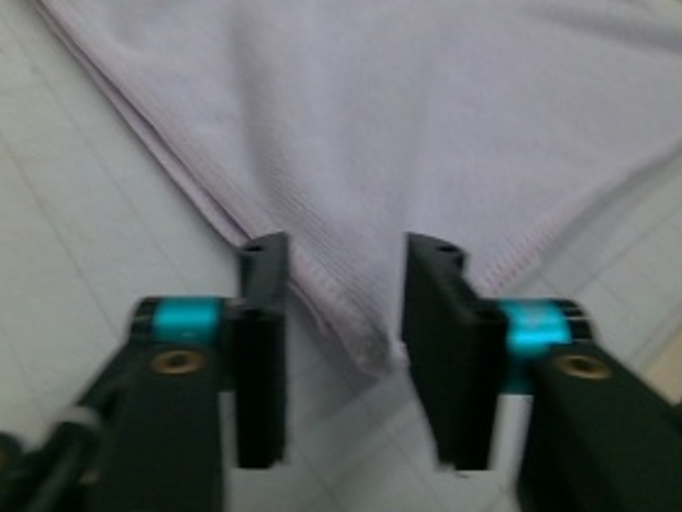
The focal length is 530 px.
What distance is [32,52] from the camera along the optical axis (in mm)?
164

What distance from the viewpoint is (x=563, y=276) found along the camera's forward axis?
6.93 inches

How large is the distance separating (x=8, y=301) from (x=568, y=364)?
11.1 centimetres

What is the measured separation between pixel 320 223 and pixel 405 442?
0.057m

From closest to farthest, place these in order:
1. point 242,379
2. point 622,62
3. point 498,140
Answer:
point 242,379, point 498,140, point 622,62

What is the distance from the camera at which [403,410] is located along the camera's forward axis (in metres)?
0.125

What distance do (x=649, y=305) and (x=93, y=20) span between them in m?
0.209

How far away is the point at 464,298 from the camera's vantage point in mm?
82

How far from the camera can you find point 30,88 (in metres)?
0.154

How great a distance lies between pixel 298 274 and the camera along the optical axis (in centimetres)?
12.2

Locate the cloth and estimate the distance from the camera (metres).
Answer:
(364,327), 0.115 metres

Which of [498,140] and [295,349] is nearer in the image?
[295,349]

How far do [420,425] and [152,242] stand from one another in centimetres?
8.0

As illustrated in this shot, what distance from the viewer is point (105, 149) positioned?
0.148m

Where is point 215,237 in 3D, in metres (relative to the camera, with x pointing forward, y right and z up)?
(0.140, -0.034, 0.005)

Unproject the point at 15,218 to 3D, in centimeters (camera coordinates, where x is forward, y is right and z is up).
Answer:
(12.5, -8.1, 0.9)

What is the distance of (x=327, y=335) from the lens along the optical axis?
0.119 meters

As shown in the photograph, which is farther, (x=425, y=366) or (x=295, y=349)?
(x=295, y=349)
